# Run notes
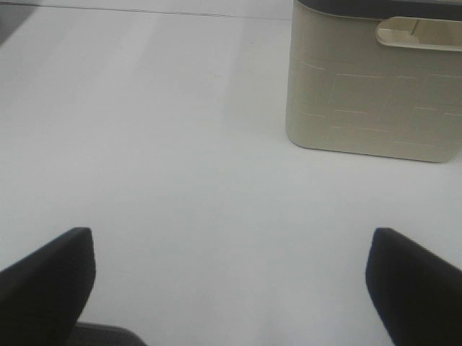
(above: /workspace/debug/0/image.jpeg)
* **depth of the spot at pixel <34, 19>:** 682 mm.
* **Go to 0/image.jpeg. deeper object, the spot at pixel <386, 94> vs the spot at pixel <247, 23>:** The spot at pixel <247, 23>.
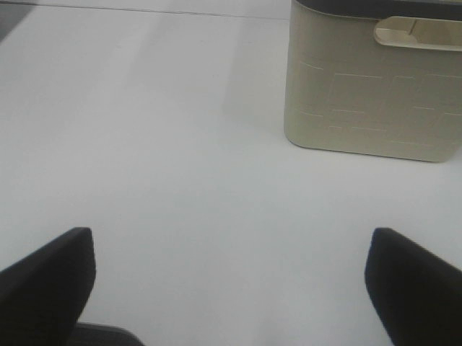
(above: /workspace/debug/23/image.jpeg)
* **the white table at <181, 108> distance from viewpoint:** 517 mm.
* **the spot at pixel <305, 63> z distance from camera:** 367 mm.
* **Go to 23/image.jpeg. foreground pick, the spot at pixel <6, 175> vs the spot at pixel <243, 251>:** The spot at pixel <243, 251>.
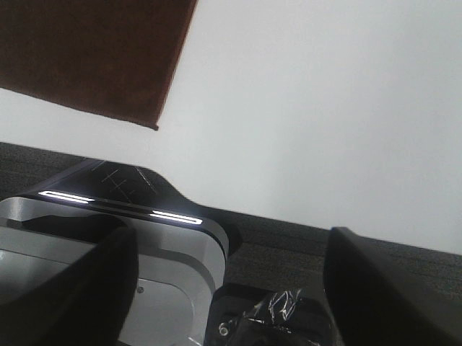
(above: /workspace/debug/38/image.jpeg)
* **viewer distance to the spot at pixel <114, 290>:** 98 mm.
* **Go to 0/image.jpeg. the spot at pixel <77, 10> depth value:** 703 mm.
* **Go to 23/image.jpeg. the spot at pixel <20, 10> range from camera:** 701 mm.
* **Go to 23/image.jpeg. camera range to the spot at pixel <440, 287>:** 84 mm.
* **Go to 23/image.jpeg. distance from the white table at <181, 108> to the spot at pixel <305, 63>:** 211 mm.
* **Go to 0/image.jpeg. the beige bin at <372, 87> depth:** 370 mm.
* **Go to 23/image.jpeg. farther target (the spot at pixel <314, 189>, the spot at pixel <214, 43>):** The spot at pixel <214, 43>.
